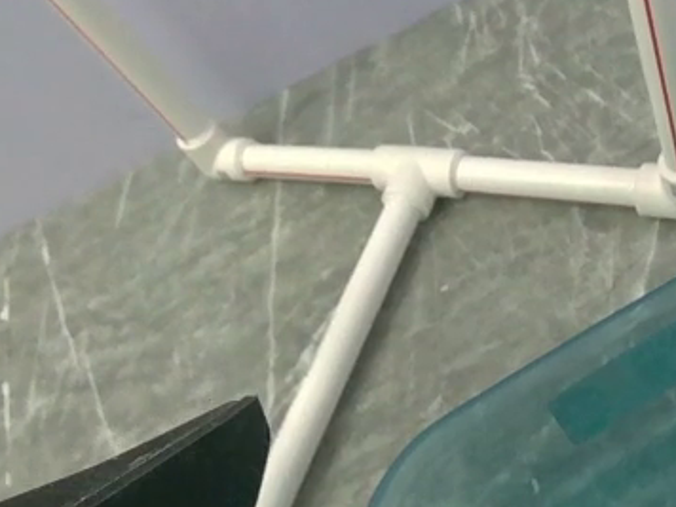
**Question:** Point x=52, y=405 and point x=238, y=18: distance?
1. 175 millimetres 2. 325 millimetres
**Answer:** 2

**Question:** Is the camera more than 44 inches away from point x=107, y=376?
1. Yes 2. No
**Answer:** 2

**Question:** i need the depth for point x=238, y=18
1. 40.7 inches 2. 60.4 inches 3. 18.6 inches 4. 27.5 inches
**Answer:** 4

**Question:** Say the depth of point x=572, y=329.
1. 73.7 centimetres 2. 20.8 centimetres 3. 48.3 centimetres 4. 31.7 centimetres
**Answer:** 3

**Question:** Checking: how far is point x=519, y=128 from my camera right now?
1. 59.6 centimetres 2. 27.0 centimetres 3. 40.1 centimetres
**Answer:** 1

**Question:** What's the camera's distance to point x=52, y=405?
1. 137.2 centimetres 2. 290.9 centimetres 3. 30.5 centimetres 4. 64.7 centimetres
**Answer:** 4

